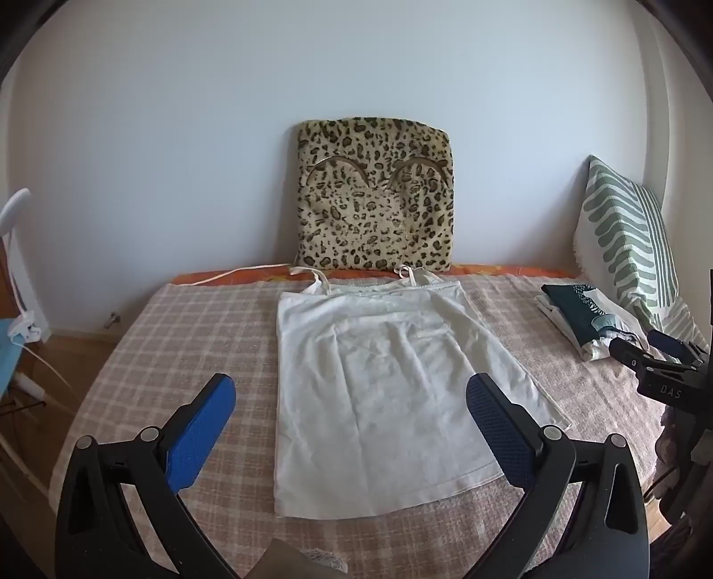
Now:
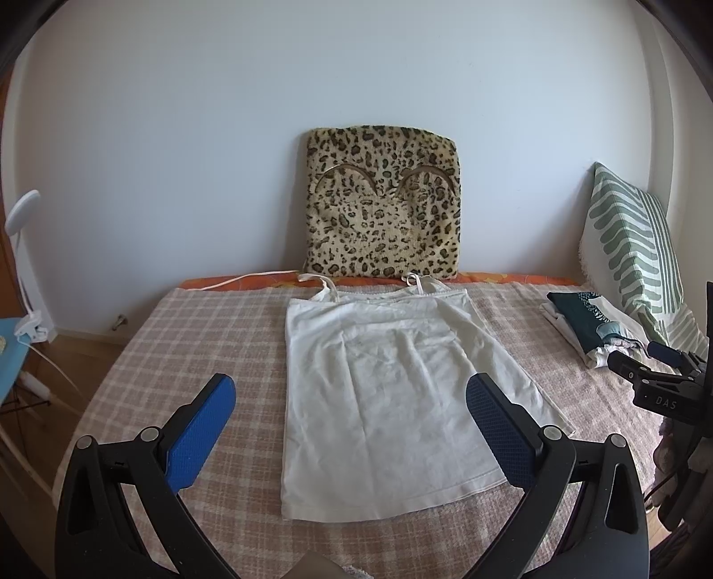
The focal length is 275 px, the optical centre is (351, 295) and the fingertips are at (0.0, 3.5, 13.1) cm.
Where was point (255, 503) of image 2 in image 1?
[248, 500]
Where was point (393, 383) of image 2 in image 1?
[386, 376]
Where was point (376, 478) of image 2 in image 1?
[370, 473]
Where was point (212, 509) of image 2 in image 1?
[205, 507]
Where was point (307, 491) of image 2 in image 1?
[300, 487]
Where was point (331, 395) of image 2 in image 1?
[323, 389]
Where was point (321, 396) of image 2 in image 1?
[314, 390]
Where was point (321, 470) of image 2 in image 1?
[314, 466]
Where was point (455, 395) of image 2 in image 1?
[449, 388]
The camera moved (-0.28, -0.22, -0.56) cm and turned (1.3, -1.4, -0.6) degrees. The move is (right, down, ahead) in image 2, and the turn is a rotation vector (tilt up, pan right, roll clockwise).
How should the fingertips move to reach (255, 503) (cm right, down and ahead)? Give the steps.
Match in image 1: (248, 500)
Lens distortion: too large to triangulate
Depth by eye: about 20.9 cm
Right of the camera: about -9.9 cm
Down from the camera: about 21.4 cm
Offset = (right, down, depth) - fingertips = (-9.9, 21.4, 20.9) - (0.0, 3.5, 13.1) = (-9.9, 17.9, 7.8) cm
Between the fingers? no
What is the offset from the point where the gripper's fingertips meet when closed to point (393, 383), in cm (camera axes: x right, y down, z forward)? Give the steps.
Match in image 1: (386, 376)
Lens distortion: small
Without the rotation = (386, 376) rotated by (-1.3, 1.4, 0.6) degrees = (392, 384)
Shift in x = 392 - 393 = -1 px, too small to triangulate
Depth by eye: about 35.9 cm
Right of the camera: about 5.7 cm
Down from the camera: about 12.0 cm
Offset = (right, down, depth) - fingertips = (5.7, 12.0, 35.9) - (0.0, 3.5, 13.1) = (5.7, 8.5, 22.8) cm
Between the fingers? no
